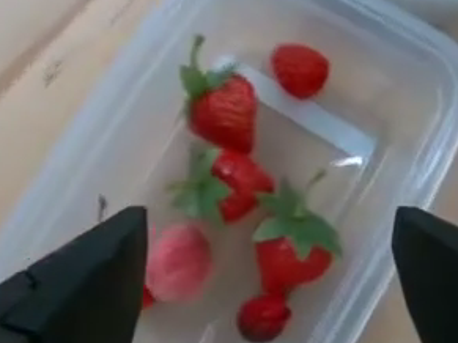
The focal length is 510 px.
Prompt: For this image, determine the depth of the red strawberry at column 299, row 63. [m]
Response: 0.225

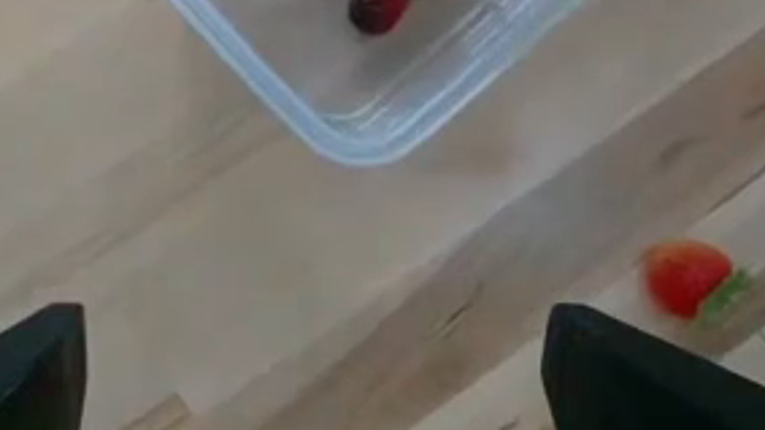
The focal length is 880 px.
Prompt: For this image, determine the depth of the red strawberry at column 696, row 285. [m]
Response: 0.299

